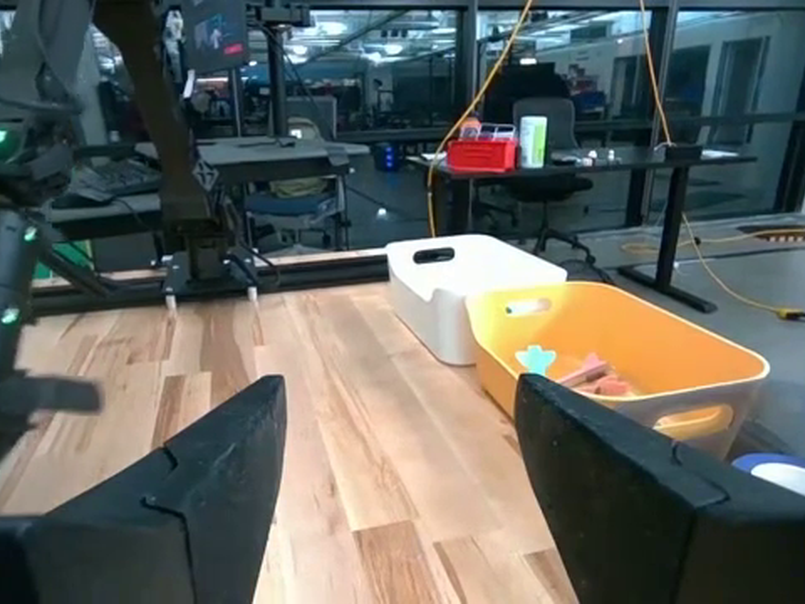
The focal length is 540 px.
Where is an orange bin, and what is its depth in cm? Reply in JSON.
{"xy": [703, 410], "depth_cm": 33.1}
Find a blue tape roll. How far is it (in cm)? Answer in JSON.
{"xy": [785, 460], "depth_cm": 29.3}
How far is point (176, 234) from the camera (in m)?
0.73
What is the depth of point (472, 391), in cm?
48.5
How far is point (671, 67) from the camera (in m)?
4.07
